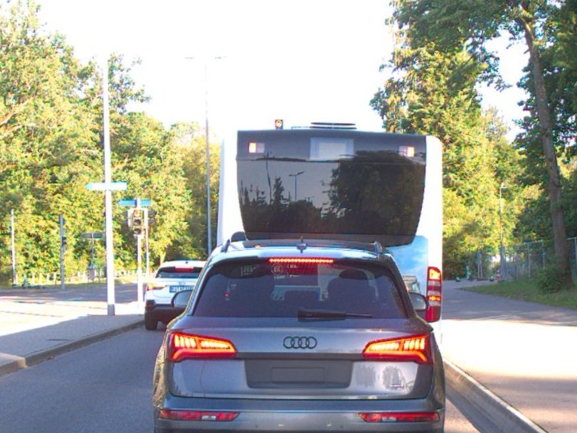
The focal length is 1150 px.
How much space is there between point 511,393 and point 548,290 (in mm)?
27908

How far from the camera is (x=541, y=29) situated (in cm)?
3988

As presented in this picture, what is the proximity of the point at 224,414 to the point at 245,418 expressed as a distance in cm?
13

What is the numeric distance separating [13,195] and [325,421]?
210ft

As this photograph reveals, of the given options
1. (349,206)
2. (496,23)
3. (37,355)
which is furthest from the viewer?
(496,23)

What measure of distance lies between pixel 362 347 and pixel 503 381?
6.46 metres

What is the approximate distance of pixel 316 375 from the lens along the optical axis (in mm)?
6769

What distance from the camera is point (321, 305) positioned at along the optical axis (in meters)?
7.05

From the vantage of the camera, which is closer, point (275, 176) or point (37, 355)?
point (275, 176)

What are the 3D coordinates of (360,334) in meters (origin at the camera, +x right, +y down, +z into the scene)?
(0.42, 0.66, 6.67)

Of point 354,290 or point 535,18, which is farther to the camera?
point 535,18

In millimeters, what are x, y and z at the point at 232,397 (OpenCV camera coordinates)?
(-329, 1020, 6764)

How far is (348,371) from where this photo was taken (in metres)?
6.79

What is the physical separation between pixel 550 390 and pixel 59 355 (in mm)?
9575

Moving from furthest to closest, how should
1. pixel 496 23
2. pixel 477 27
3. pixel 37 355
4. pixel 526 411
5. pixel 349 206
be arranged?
pixel 496 23
pixel 477 27
pixel 37 355
pixel 349 206
pixel 526 411

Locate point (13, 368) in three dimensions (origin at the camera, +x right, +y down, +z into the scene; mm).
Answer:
(-3862, 2034, 16229)

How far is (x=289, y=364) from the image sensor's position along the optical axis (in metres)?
6.85

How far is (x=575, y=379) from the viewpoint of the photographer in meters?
12.8

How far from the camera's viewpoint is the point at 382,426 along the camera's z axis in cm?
669

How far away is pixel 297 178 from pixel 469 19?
26717 mm

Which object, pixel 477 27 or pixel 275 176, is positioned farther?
pixel 477 27

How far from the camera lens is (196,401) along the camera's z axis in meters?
6.78

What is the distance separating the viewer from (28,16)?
66.1 meters
